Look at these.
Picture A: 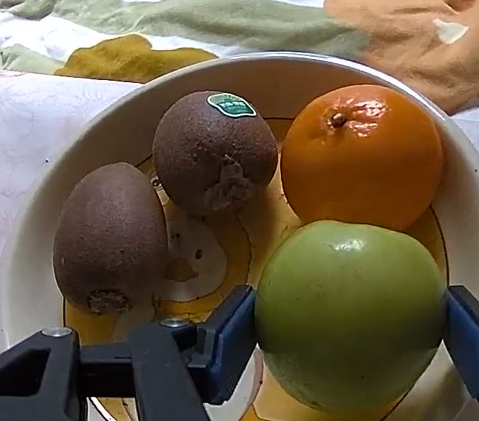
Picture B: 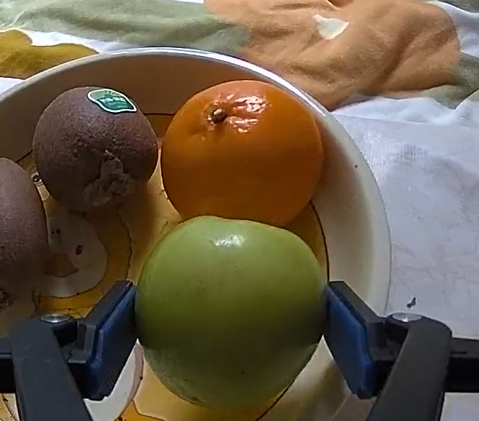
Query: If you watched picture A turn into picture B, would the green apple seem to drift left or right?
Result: left
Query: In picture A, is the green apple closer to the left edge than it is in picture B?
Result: no
